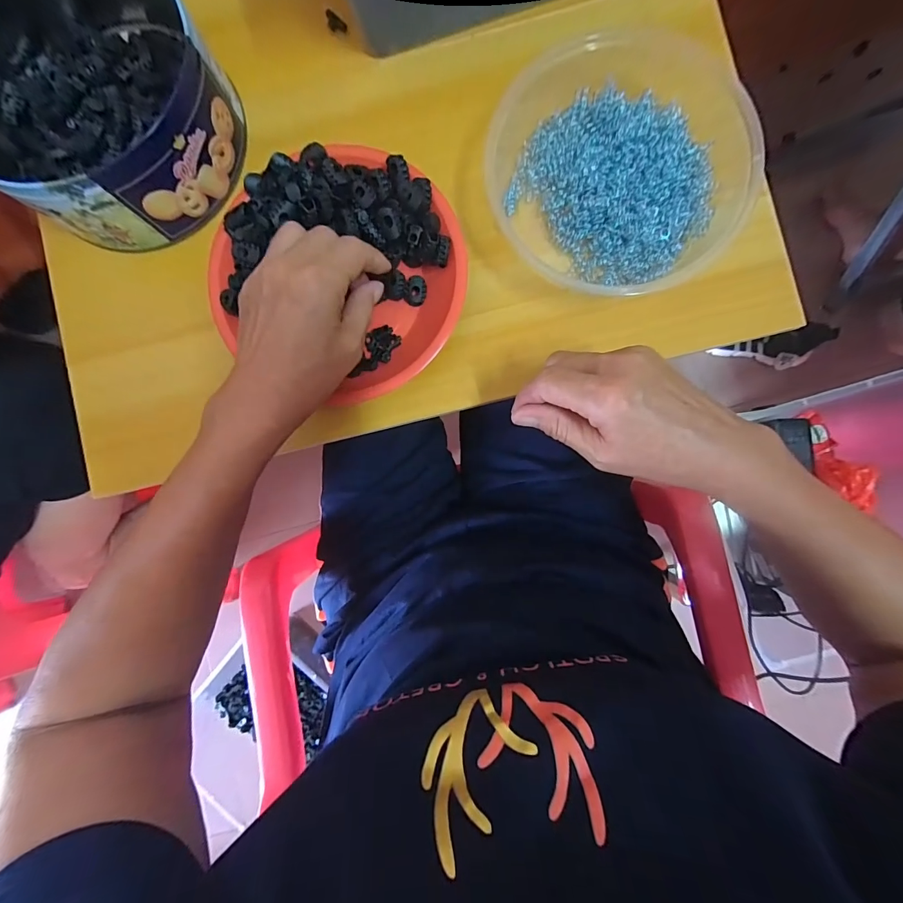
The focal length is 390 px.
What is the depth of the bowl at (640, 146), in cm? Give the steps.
Edges: (484, 162), (764, 162)
Actual span ≈ 21.1 cm
Span in the image = 764 − 484 = 280 px
Depth = focal length × actual span ÷ span in the image = 390 × 21.1 ÷ 280 = 29.4 cm
